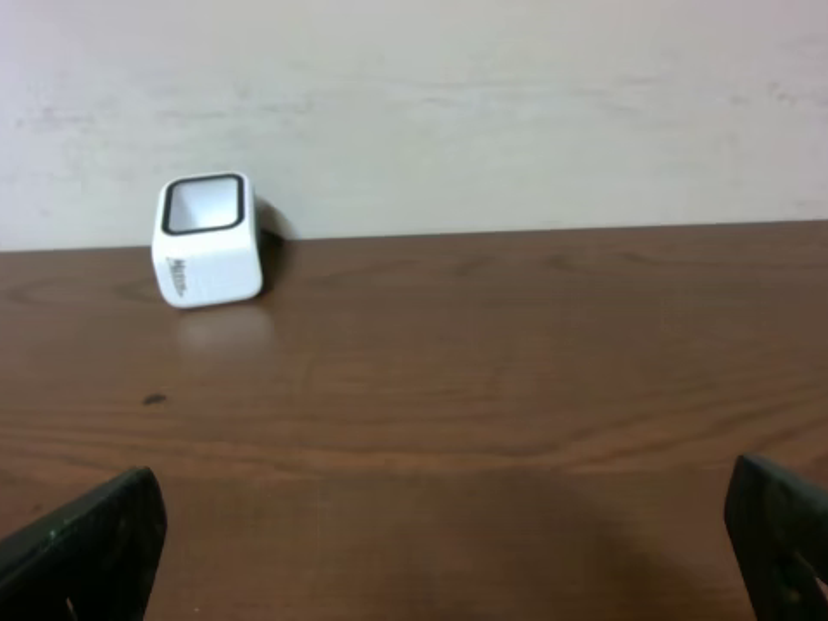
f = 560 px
**Does the small white box fit in 20 centimeters of space side to side? Return a boolean.**
true

